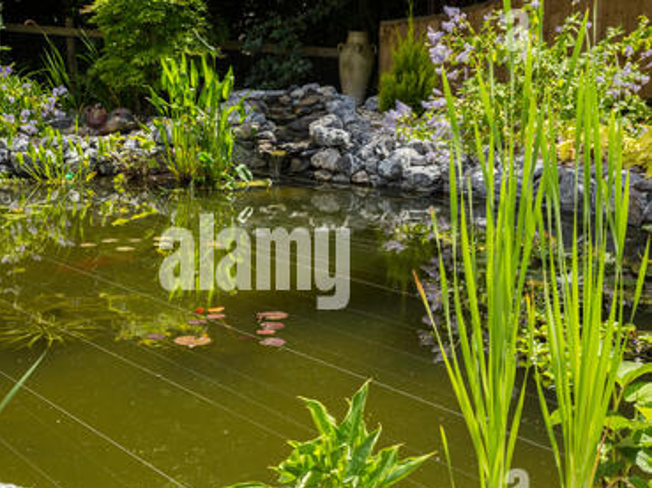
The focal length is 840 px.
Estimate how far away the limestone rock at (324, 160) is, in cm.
720.1
